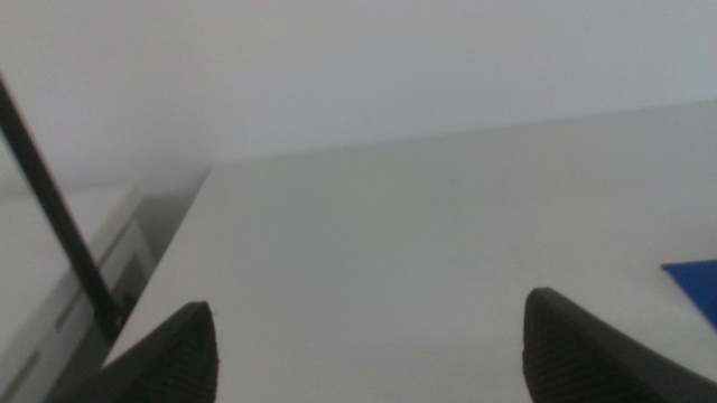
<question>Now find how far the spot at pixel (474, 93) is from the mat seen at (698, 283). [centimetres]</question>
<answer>34.6 cm</answer>
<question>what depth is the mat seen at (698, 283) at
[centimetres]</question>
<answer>35.6 cm</answer>
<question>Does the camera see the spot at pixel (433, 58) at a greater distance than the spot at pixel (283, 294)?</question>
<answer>Yes</answer>
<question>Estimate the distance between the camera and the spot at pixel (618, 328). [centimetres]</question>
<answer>33.1 cm</answer>
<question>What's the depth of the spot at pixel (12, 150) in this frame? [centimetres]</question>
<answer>40.2 cm</answer>
